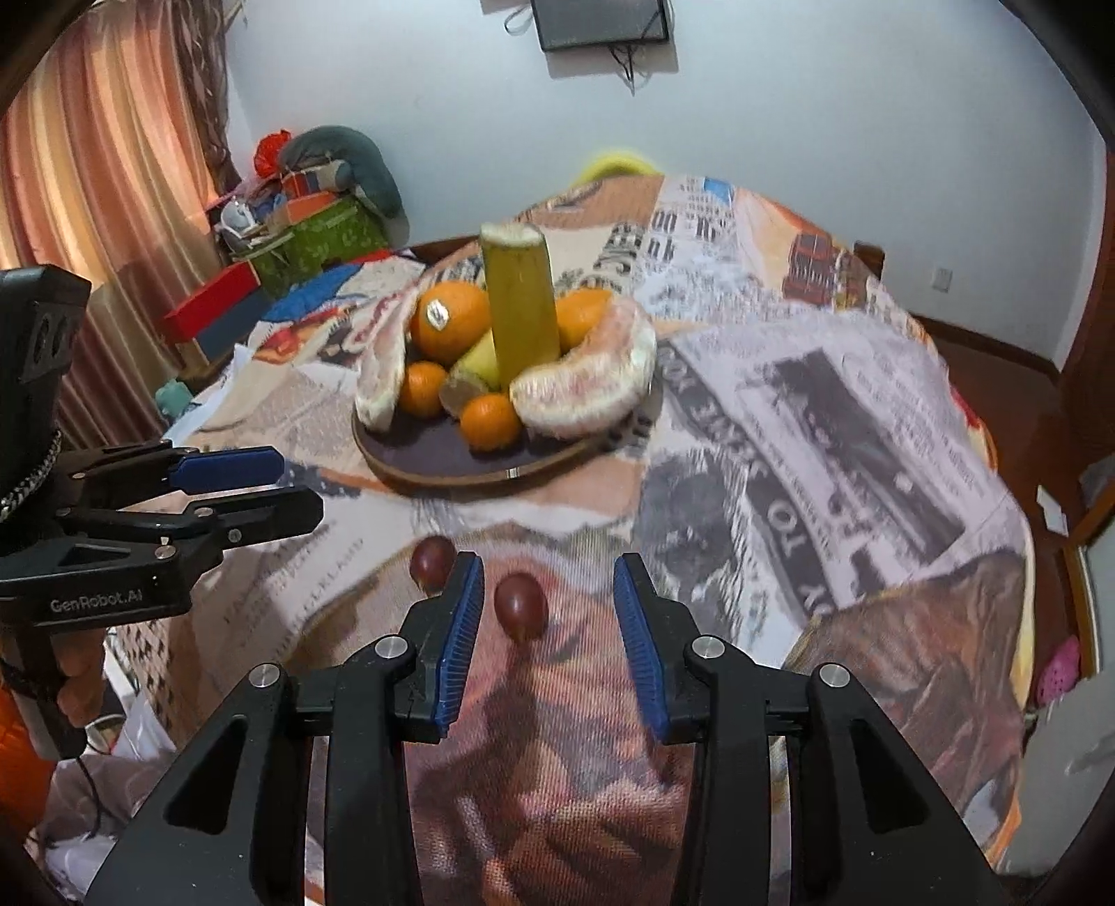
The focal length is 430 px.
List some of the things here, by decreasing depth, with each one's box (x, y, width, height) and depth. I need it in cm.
yellow chair: [574, 151, 87, 36], 116.0 cm
red box: [162, 261, 98, 83], 87.0 cm
orange fruit: [410, 281, 81, 87], 27.5 cm
orange fruit: [398, 361, 49, 58], 25.5 cm
peeled pomelo segment: [355, 289, 63, 143], 25.3 cm
orange fruit: [555, 288, 58, 66], 25.2 cm
brown round plate: [352, 411, 249, 77], 24.5 cm
orange fruit: [459, 393, 63, 59], 22.2 cm
peeled pomelo segment: [509, 295, 147, 144], 21.3 cm
green cylindrical fruit piece: [479, 222, 82, 168], 19.9 cm
dark red grape: [409, 535, 47, 59], 18.0 cm
dark red grape: [494, 572, 54, 71], 15.7 cm

